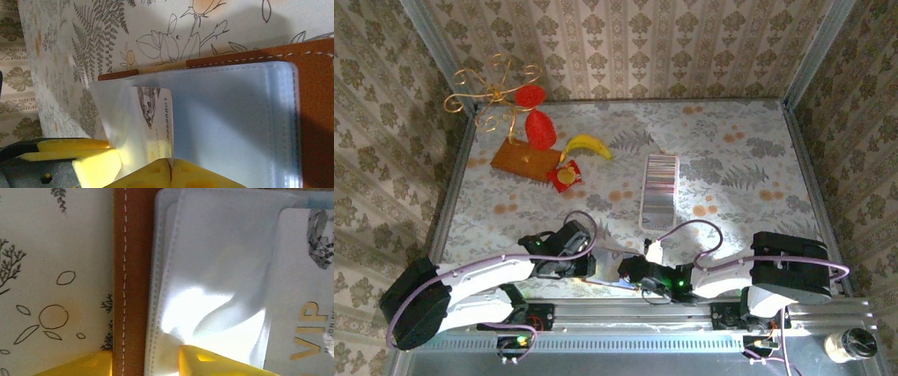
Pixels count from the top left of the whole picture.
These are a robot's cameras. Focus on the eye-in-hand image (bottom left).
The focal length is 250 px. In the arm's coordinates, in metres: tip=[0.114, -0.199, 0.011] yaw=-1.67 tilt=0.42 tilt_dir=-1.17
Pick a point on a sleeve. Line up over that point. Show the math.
Sleeve: pixel (316, 318)
Where the gripper would land: (147, 359)
Offset right in the image ≈ 0.071 m
Offset up in the image ≈ 0.008 m
Image right, in the arm's axes = (cos(yaw), sin(yaw)) = (cos(-1.67), sin(-1.67)) = (-0.099, -0.995)
Image up, in the arm's axes = (-sin(yaw), cos(yaw)) = (0.995, -0.099)
Move = offset right × image right + offset up × image up = 0.071 × (-0.099, -0.995) + 0.008 × (0.995, -0.099) = (0.001, -0.071) m
Goal = tip + move = (0.114, -0.199) + (0.001, -0.071) = (0.115, -0.270) m
Distance to move = √(0.001² + (-0.071)²) = 0.071 m
Lined up before moving (within 0.02 m)? 0.071 ≥ 0.02, so no
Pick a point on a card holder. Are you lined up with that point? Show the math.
Card holder: pixel (127, 273)
Where the gripper would land: (147, 359)
Offset right in the image ≈ -0.006 m
Offset up in the image ≈ 0.034 m
Image right, in the arm's axes = (cos(yaw), sin(yaw)) = (cos(-1.67), sin(-1.67)) = (-0.099, -0.995)
Image up, in the arm's axes = (-sin(yaw), cos(yaw)) = (0.995, -0.099)
Move = offset right × image right + offset up × image up = -0.006 × (-0.099, -0.995) + 0.034 × (0.995, -0.099) = (0.034, 0.003) m
Goal = tip + move = (0.114, -0.199) + (0.034, 0.003) = (0.148, -0.196) m
Distance to move = √(0.034² + 0.003²) = 0.034 m
Lined up (within 0.02 m)? 0.034 ≥ 0.02, so no
